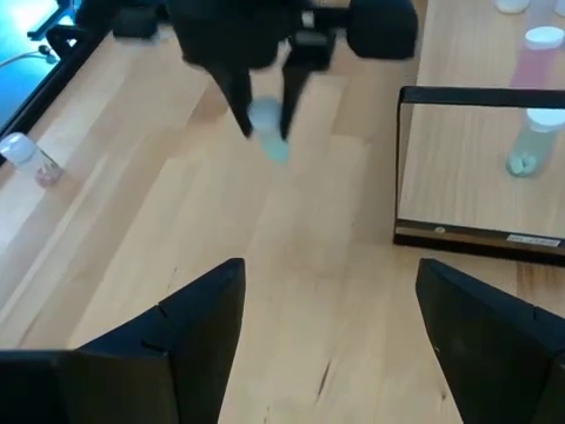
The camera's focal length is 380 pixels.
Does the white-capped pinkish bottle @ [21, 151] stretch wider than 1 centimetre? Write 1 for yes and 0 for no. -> 1
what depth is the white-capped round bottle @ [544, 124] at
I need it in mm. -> approximately 261 millimetres
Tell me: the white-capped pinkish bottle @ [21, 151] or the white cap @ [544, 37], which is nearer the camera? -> the white cap
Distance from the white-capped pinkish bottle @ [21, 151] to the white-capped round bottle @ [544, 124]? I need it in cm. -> approximately 51 centimetres
